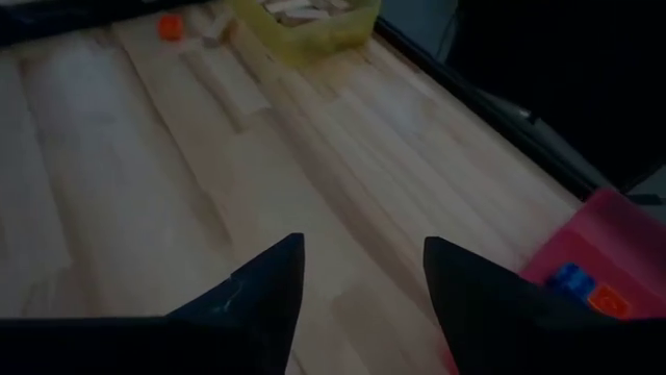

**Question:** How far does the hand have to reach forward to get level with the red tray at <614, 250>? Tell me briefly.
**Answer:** Around 234 millimetres to go.

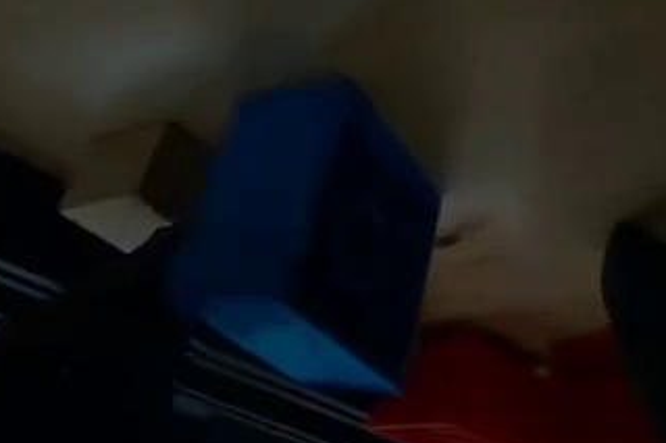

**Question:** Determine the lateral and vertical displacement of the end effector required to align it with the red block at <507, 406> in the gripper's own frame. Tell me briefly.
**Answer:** About 22 millimetres right and 41 millimetres down.

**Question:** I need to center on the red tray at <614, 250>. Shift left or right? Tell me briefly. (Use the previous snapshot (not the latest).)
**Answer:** Right, I think.

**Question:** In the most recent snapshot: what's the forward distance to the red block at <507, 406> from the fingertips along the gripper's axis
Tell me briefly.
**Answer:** 12 millimetres along the approach axis.

